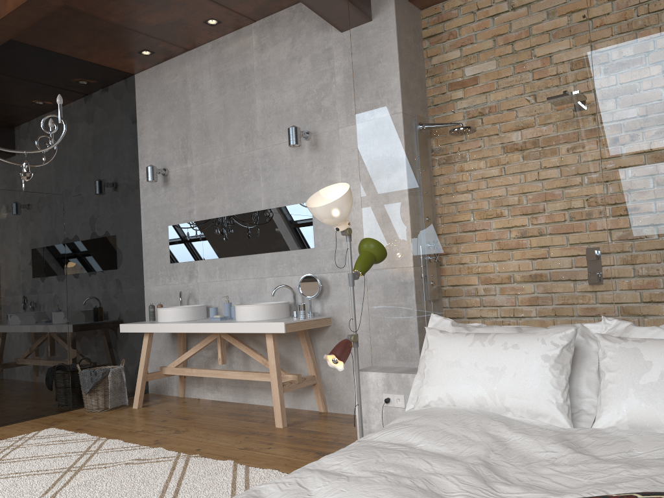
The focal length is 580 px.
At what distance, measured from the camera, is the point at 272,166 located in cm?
495

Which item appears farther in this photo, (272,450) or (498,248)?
(272,450)

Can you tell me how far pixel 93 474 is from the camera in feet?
10.9

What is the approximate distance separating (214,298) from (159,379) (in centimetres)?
118

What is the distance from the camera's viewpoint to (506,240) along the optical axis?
121 inches

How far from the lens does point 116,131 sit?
232 inches

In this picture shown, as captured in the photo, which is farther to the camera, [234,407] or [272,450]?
[234,407]

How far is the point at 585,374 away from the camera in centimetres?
251

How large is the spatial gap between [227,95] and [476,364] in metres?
3.70

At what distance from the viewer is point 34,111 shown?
5233 mm

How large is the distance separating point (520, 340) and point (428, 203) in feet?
3.63

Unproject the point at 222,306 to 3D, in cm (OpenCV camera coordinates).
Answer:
(-101, 53, 530)

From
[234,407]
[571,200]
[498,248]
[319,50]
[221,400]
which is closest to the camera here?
[571,200]

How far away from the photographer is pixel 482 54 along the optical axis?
10.4 ft

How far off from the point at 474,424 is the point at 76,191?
15.0 ft

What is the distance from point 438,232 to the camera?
3.33 meters

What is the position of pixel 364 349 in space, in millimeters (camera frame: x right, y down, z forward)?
(244, 762, 4376)

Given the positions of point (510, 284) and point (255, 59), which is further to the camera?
point (255, 59)

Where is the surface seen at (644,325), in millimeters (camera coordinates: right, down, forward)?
(1465, 360, 2692)

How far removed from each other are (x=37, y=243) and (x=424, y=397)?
4018 mm

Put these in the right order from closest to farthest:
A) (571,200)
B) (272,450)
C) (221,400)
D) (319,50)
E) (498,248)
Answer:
1. (571,200)
2. (498,248)
3. (272,450)
4. (319,50)
5. (221,400)

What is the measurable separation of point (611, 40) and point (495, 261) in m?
1.22

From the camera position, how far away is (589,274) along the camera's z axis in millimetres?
2837
